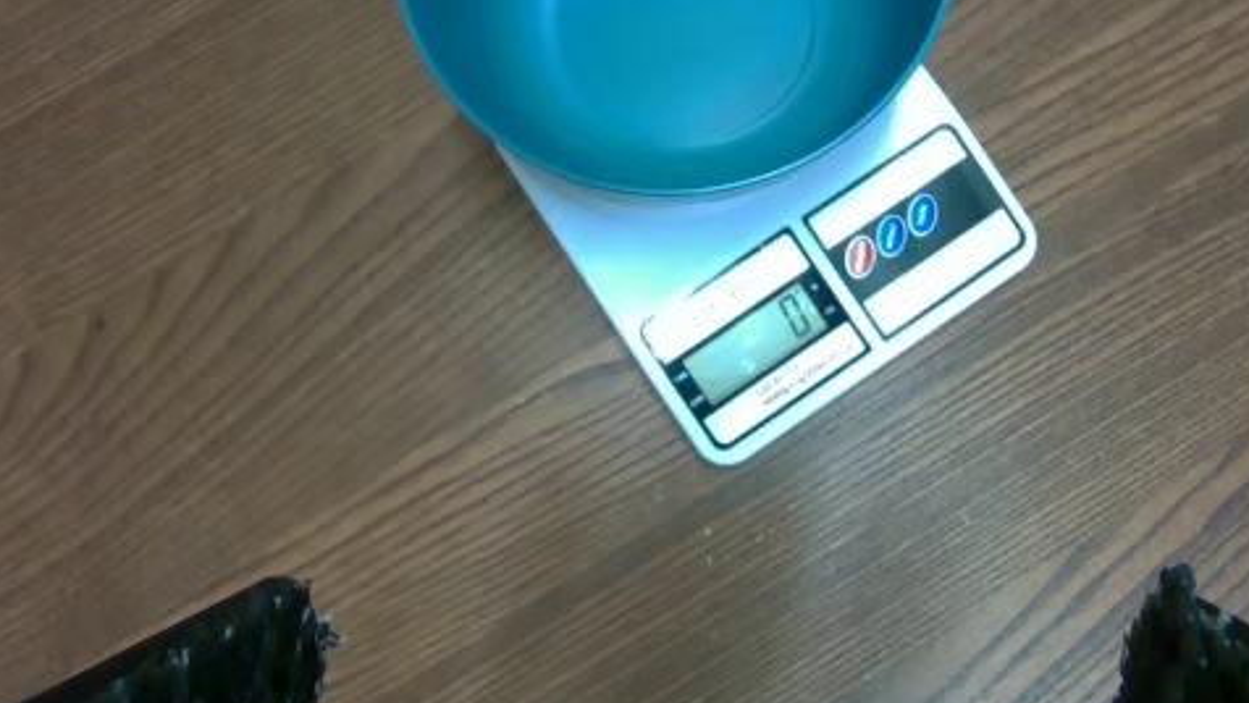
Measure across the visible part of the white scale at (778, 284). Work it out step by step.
True size ~ 15.0 cm
Edge pixels: (610, 315), (943, 96)
Size in the image = sqrt((943 - 610)**2 + (315 - 96)**2) = 399 px
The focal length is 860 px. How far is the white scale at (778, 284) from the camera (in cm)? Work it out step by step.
Distance from the camera = focal length * true size / size in the image = 860 * 15.0 / 399 = 32.3 cm
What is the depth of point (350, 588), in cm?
32.2
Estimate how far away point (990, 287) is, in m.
0.32
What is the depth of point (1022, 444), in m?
0.33
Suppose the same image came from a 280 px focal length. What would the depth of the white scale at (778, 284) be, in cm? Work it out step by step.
Distance from the camera = focal length * true size / size in the image = 280 * 15.0 / 399 = 10.5 cm
